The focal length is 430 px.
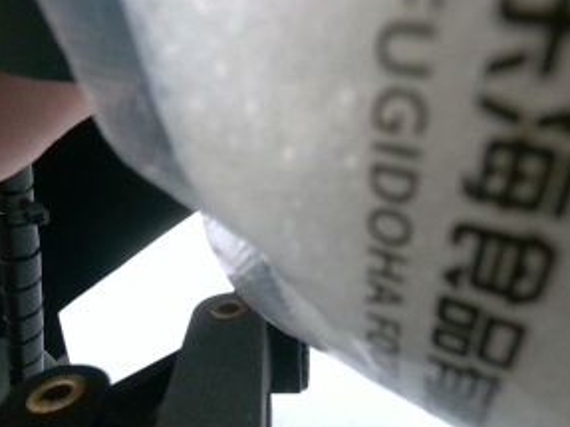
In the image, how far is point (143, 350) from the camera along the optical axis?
1.024ft

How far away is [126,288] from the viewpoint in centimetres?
37.2

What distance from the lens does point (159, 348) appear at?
0.308m

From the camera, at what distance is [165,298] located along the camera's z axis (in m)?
0.342

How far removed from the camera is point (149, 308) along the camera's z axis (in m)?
0.341

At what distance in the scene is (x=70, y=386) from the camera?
0.075 metres

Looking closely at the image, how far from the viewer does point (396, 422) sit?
0.201 m

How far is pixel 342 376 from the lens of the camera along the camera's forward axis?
0.756 ft

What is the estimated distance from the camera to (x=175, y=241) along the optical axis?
0.393 meters
